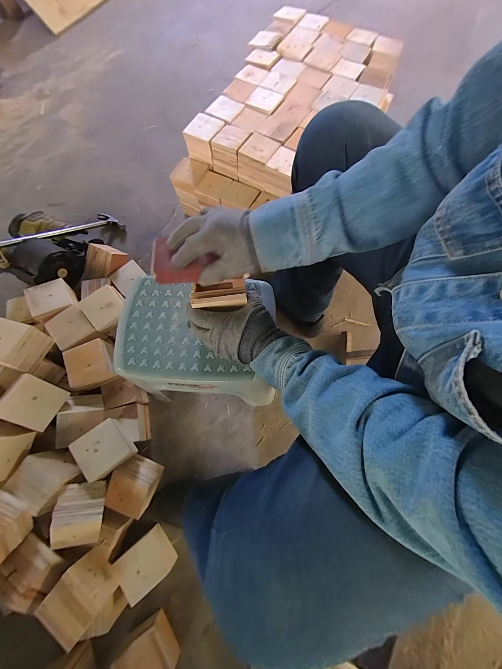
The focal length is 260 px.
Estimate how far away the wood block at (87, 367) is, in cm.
66.6
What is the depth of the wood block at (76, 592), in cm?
51.9
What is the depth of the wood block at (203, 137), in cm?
79.9
